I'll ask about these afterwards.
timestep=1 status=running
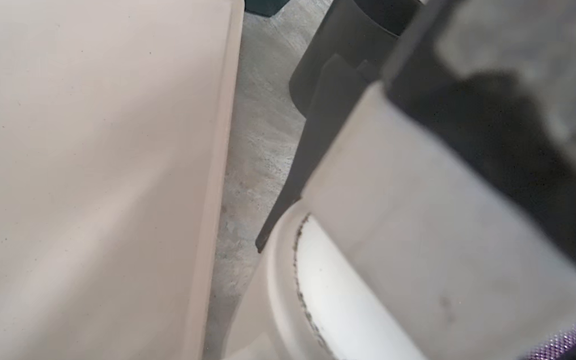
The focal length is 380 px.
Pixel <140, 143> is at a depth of 25.0 cm.
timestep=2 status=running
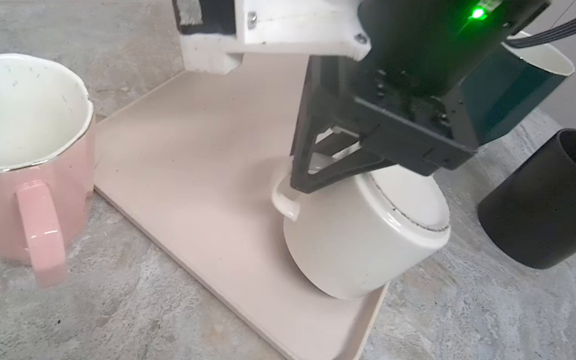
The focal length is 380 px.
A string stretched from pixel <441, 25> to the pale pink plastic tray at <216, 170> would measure 21.7 cm.
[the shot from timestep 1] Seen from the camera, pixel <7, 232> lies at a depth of 18.3 cm.
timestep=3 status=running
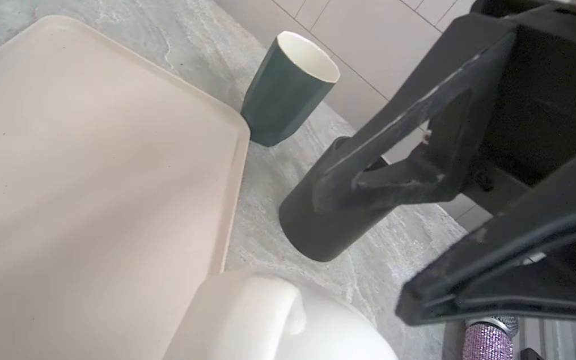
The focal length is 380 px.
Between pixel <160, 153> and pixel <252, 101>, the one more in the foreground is pixel <160, 153>.
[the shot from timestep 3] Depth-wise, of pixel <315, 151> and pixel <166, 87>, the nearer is pixel <166, 87>.
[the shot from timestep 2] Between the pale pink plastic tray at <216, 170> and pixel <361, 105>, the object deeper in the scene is the pale pink plastic tray at <216, 170>.
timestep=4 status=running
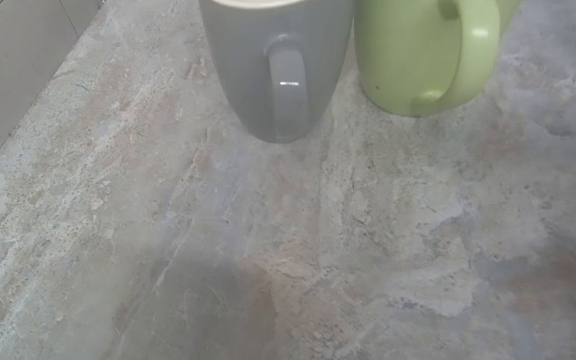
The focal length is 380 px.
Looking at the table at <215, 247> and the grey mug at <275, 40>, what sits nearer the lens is the grey mug.
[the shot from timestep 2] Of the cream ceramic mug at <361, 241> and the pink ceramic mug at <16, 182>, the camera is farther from the cream ceramic mug.
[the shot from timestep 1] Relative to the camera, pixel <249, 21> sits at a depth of 38.5 cm.
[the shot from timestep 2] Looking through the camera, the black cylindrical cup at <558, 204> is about 37.6 cm away.
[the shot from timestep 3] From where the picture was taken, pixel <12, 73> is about 31.5 cm away.
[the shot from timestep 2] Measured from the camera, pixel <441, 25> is 17.5 cm away.
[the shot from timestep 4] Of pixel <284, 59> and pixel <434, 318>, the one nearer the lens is pixel <284, 59>.
